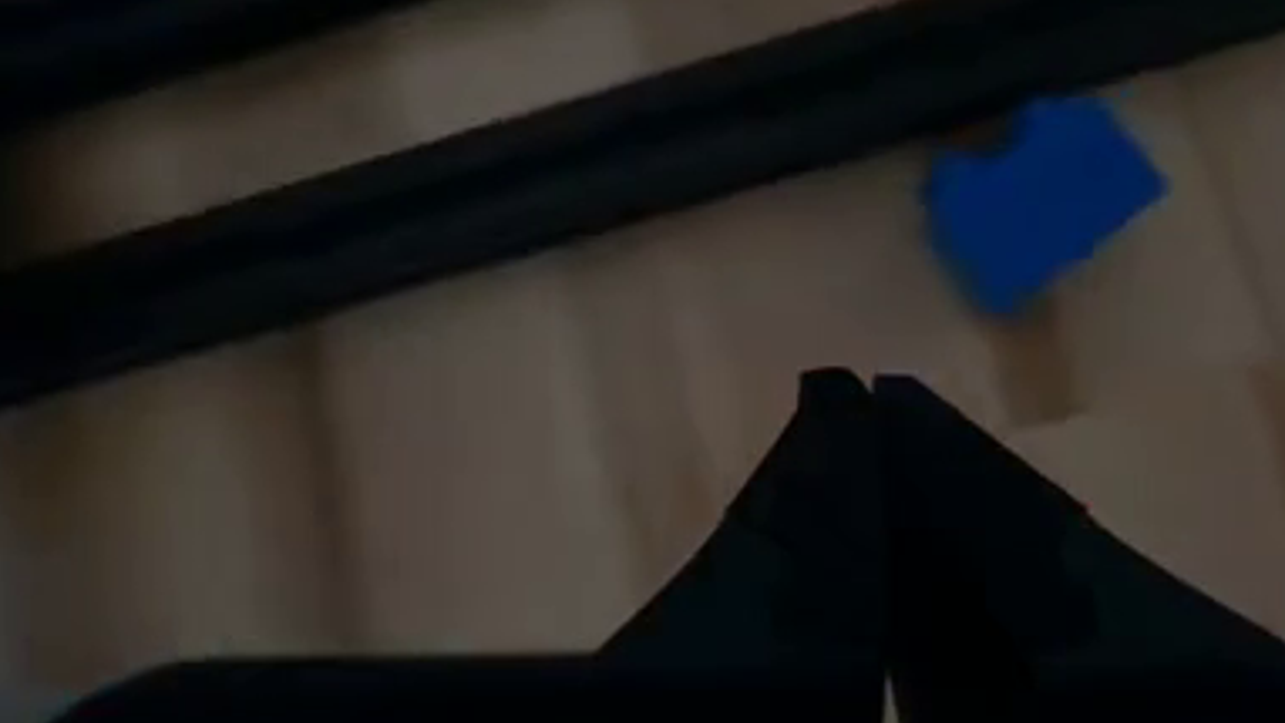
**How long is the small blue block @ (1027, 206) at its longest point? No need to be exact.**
0.04 metres

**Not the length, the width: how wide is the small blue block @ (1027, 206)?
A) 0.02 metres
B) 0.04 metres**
A

